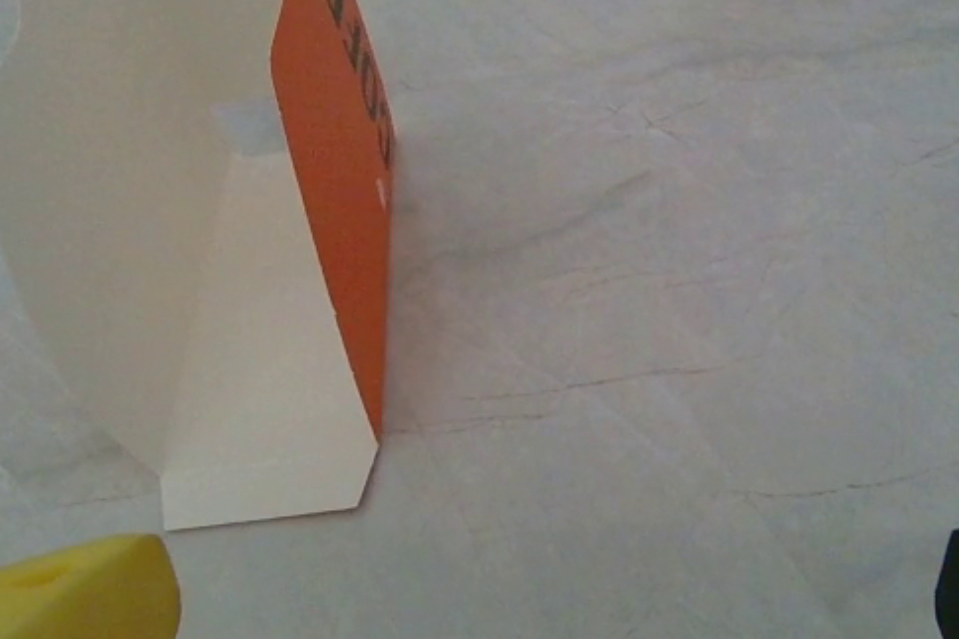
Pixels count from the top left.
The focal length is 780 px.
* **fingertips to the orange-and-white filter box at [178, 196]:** 6.6 inches.
